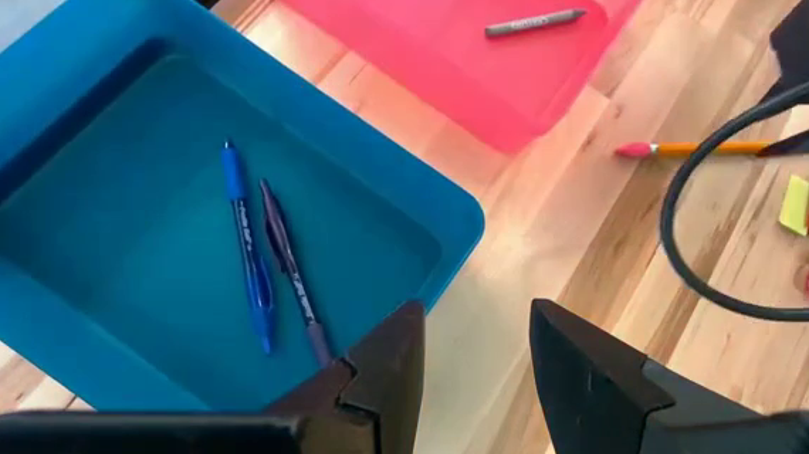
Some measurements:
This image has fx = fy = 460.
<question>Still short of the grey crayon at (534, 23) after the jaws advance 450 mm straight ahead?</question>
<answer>no</answer>
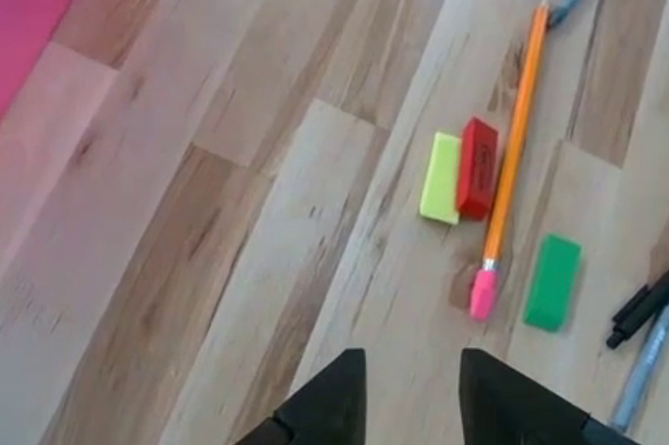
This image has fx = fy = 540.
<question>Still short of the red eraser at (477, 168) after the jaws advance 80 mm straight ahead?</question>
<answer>yes</answer>
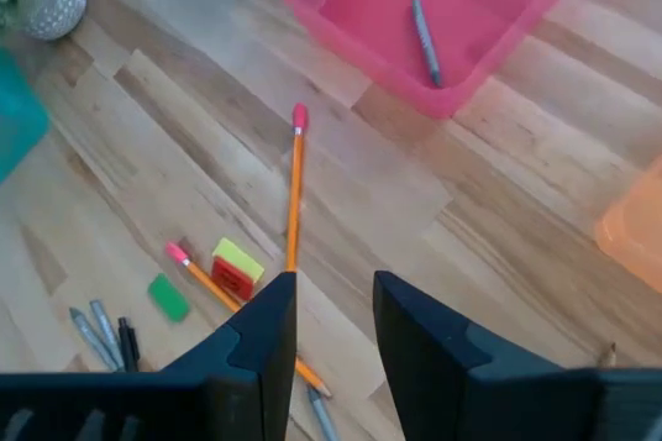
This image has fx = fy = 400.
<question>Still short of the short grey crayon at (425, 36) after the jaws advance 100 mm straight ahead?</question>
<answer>yes</answer>
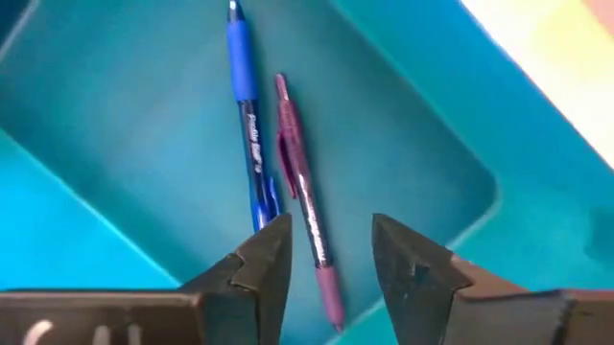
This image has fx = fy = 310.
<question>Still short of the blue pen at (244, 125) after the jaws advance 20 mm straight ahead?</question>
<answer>yes</answer>
